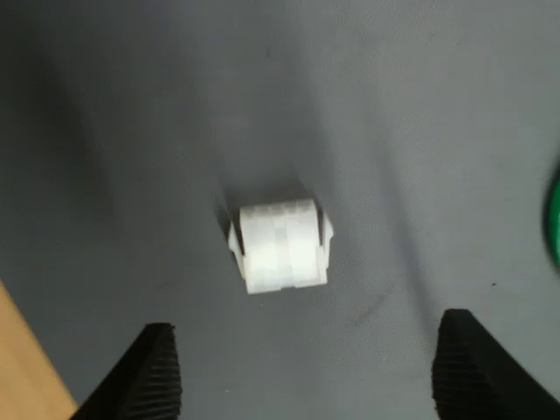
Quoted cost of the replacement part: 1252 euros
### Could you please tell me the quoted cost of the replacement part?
1252 euros

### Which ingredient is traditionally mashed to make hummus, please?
Chickpeas

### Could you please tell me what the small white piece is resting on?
The small white piece is resting on a dark grey surface.

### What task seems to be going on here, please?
A gripper seems to be positioned to pick up a small object.

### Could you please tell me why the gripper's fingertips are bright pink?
The gripper's fingertips are actually black, not bright pink.

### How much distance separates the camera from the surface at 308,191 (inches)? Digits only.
6.4

